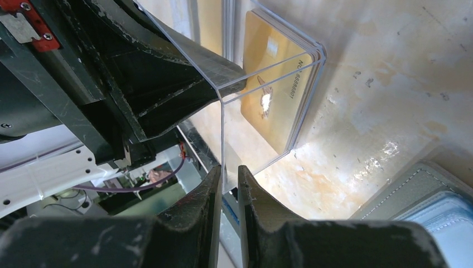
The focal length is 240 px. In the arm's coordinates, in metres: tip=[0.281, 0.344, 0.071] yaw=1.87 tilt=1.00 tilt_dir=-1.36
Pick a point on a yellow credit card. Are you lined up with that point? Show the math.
Yellow credit card: at (270, 104)
Going straight down, the gripper lands at: (290, 137)
Error right in the picture ≈ -0.017 m
Error up in the picture ≈ 0.020 m
Picture right, in the arm's axes = (cos(yaw), sin(yaw)) = (cos(1.87), sin(1.87)) = (-0.295, 0.956)
Picture up, in the arm's axes = (-sin(yaw), cos(yaw)) = (-0.956, -0.295)
Move = error right × picture right + error up × picture up = -0.017 × (-0.295, 0.956) + 0.020 × (-0.956, -0.295) = (-0.014, -0.022) m
Goal = tip + move = (0.281, 0.344) + (-0.014, -0.022) = (0.267, 0.322) m
Distance to move = √((-0.014)² + (-0.022)²) = 0.026 m
Lined up (within 0.02 m)? 0.026 ≥ 0.02, so no
